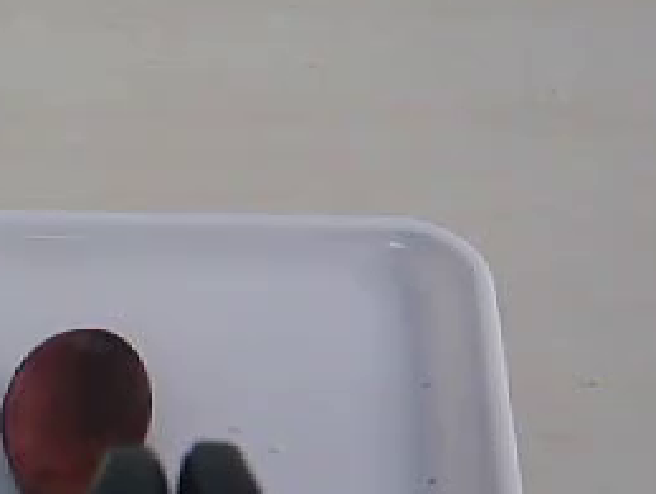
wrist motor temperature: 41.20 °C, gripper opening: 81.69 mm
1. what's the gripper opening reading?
81.69 mm
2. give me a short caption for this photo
a gripper reaches toward a dark red, rounded object in a white tray.
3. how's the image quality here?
it's fairly soft and low-res, with muted colours and blurry gripper tips.
4. Let me know the depth of the tray at [388, 381].
about 0.370 m
5. Please tell me the depth of the point at [74, 411] as seen from the camera.
about 0.334 m
6. Which is closer to where the photo was taken from, the point at [381, 307] or the point at [21, 480]?
the point at [21, 480]
7. For the point at [41, 452] and the point at [593, 11], whose distance to the camera is larger?
the point at [593, 11]
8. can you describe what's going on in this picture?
a white tray with rounded corners sits on a pale, beige surface, and there's a dark reddish-brown rounded object in it near the left edge. the two dark tips of the gripper poke in at the bottom, close to that object. the rest of the visible tray is mostly empty apart from a few tiny specks.
